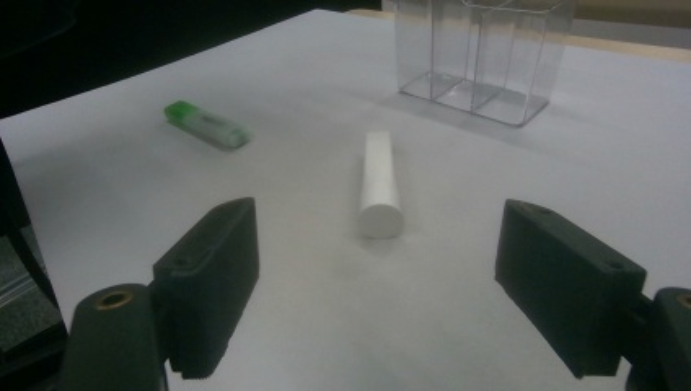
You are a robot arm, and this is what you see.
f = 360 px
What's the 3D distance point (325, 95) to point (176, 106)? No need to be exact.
About 151 mm, straight-line.

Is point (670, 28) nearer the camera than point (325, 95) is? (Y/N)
N

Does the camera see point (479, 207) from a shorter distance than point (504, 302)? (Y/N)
N

